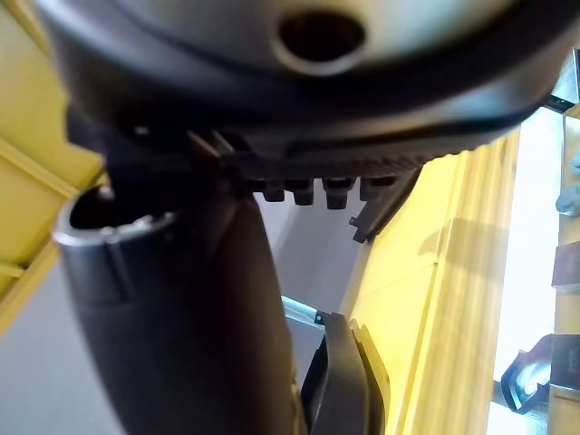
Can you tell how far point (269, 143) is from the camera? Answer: 2.5 in.
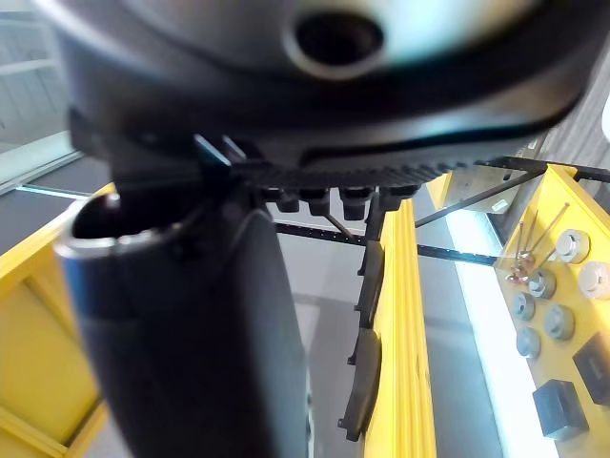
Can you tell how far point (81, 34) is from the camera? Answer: 1.8 in.
